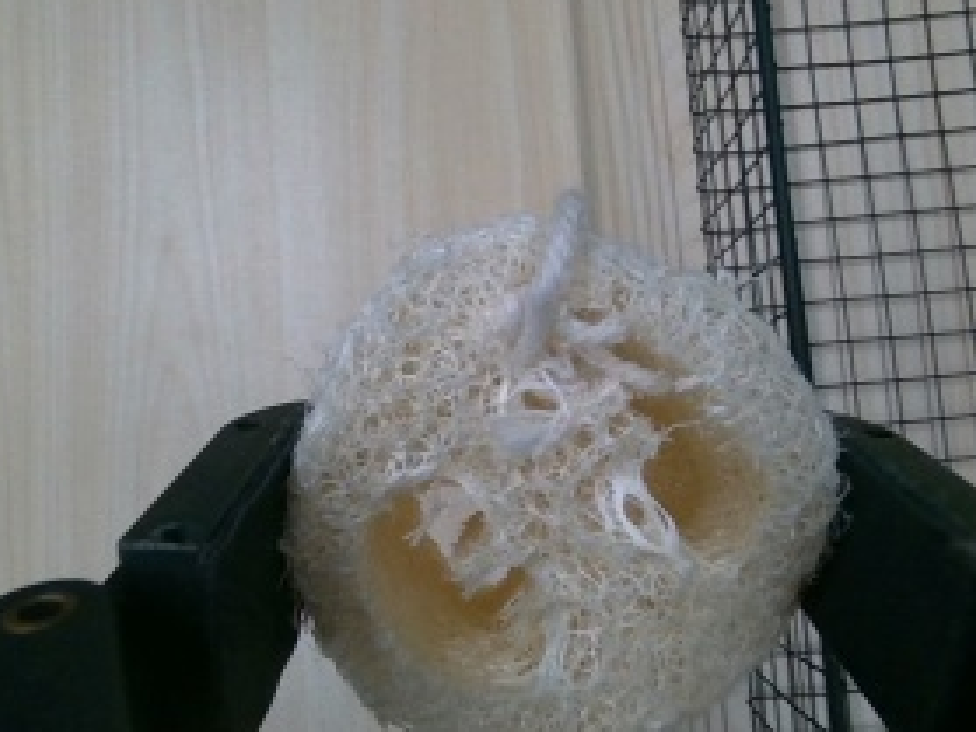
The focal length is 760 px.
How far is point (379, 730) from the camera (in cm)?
23.7
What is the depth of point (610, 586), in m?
0.071
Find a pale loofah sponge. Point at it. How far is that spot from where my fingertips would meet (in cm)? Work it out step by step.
Where the fingertips would meet: pixel (534, 439), depth ~ 11.2 cm
Pale loofah sponge: pixel (564, 474), depth ~ 6.9 cm
Ahead = object depth - fingertip depth = 6.9 - 11.2 = -4.3 cm
Right of the fingertips ~ -0.1 cm
Down from the fingertips ~ 0.1 cm
Straight-line distance = sqrt(ahead**2 + right**2 + down**2) = sqrt((-4.3)**2 + (-0.1)**2 + 0.1**2) = 4.3 cm
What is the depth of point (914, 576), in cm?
6.9
